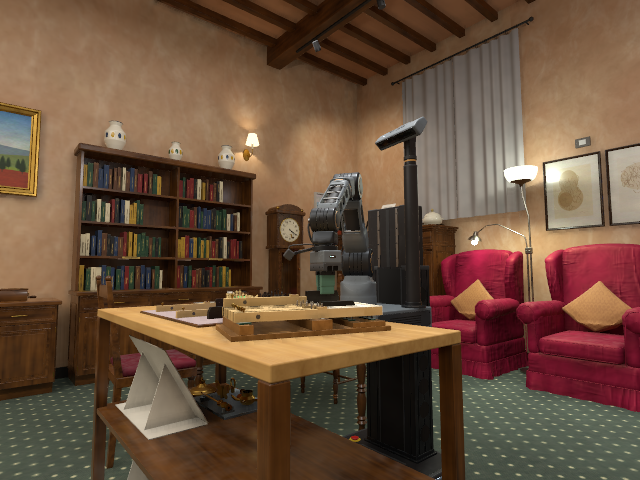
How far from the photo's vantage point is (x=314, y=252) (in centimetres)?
107.9

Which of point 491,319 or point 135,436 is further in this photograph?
point 491,319

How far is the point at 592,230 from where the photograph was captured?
383.3 centimetres

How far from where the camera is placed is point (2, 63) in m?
3.532

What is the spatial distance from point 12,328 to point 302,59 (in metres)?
4.561

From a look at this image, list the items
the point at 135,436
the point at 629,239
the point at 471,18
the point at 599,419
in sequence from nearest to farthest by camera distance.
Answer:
the point at 135,436 → the point at 599,419 → the point at 629,239 → the point at 471,18

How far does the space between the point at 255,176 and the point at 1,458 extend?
343.0cm

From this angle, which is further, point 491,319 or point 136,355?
point 491,319

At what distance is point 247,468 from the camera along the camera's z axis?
1040mm

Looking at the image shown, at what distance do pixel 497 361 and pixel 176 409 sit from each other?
3198mm

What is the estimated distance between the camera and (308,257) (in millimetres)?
5601

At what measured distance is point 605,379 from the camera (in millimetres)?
2880

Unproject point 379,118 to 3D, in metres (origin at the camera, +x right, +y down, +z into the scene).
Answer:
(0.903, -1.845, 6.040)

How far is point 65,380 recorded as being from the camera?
3.574 metres

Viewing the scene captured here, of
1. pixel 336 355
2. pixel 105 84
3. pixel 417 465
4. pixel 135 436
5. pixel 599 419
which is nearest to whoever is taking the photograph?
pixel 336 355

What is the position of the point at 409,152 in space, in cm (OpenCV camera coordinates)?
(33.7, -32.9, 149.7)

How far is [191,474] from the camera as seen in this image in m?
1.010

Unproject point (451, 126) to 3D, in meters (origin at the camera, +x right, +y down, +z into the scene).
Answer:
(1.653, -1.427, 5.000)

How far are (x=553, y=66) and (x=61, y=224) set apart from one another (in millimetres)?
5178

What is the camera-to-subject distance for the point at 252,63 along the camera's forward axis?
5.212 meters

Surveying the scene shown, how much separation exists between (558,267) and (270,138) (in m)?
3.676

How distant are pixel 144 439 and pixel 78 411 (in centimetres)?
201.0

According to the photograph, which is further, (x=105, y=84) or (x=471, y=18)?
(x=471, y=18)
